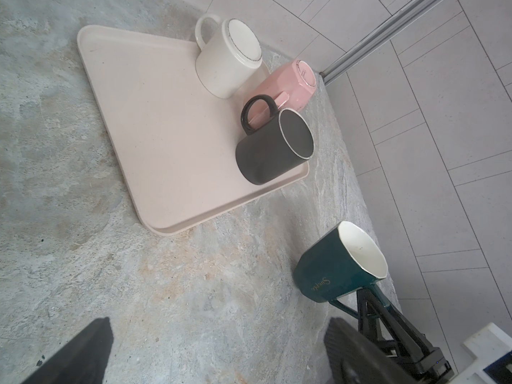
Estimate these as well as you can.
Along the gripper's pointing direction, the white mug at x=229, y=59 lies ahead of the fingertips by 340 mm.
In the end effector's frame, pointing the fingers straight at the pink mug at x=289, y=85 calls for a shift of 109 mm to the right and 54 mm up.
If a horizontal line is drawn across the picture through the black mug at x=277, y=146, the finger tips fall below it.
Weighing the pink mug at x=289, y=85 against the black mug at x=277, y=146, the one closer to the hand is the black mug.
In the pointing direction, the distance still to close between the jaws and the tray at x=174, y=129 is 278 mm.
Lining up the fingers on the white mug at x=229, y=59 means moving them 13 mm to the right and 88 mm up.
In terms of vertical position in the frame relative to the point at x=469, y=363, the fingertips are further up.
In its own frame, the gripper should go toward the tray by 66 mm to the left and 4 mm up.
